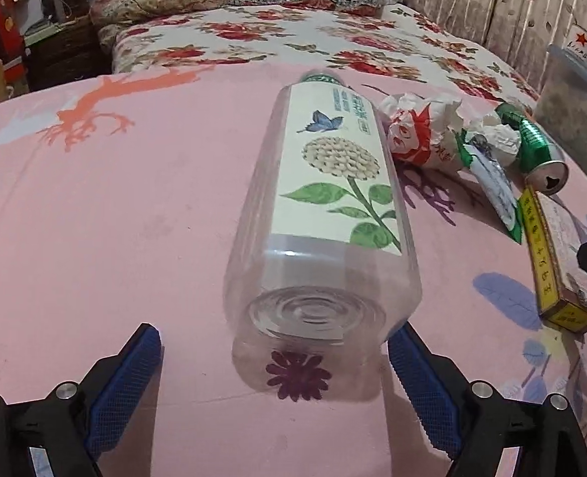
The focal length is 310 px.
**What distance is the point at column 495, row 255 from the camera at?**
~180 millimeters

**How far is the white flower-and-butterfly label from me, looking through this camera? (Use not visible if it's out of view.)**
~96 millimeters

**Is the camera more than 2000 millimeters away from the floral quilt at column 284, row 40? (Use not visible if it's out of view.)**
nope

